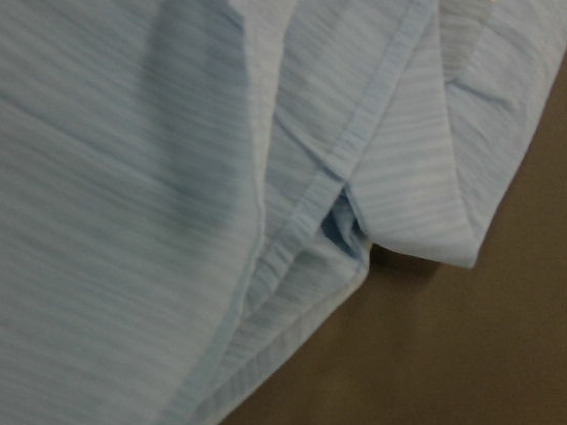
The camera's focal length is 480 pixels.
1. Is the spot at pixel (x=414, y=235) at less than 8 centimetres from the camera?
No
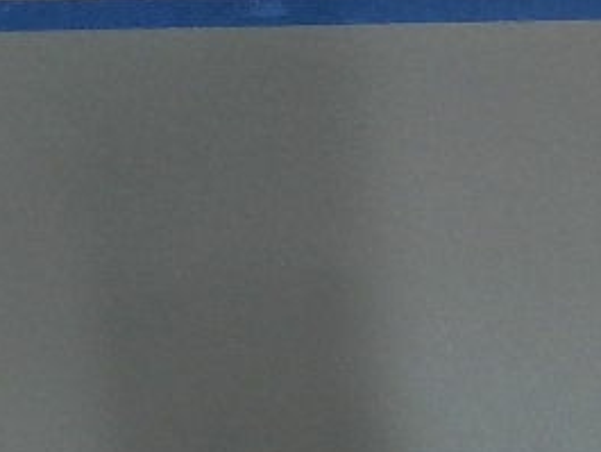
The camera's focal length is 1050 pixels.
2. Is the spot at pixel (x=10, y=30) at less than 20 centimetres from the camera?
No
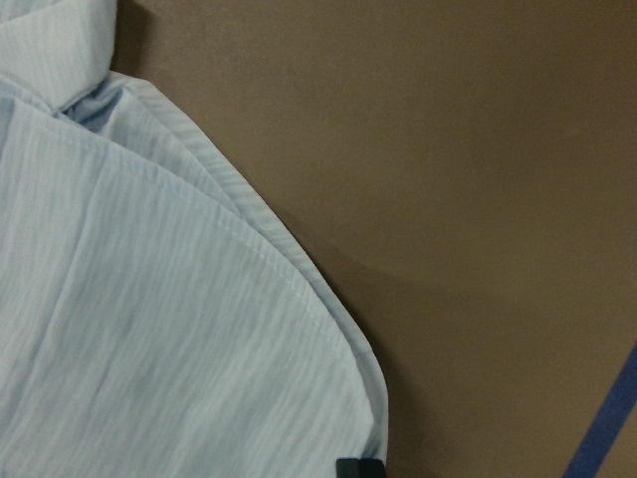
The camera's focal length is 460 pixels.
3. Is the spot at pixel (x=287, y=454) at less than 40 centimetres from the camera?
Yes
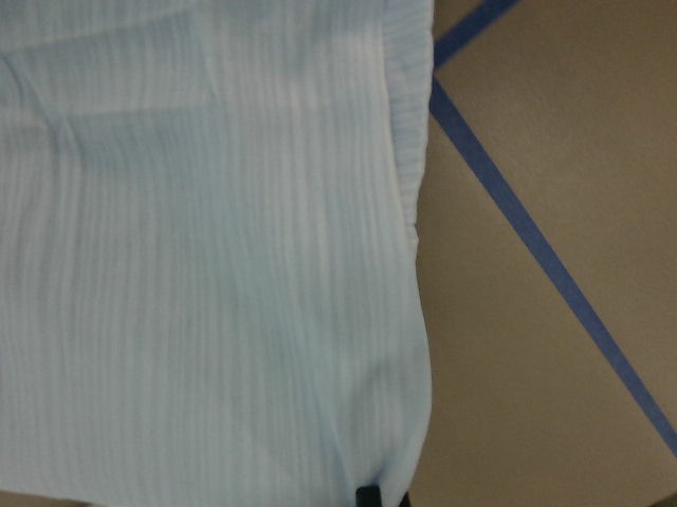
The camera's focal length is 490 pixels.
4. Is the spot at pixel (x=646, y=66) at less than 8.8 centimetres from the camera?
No
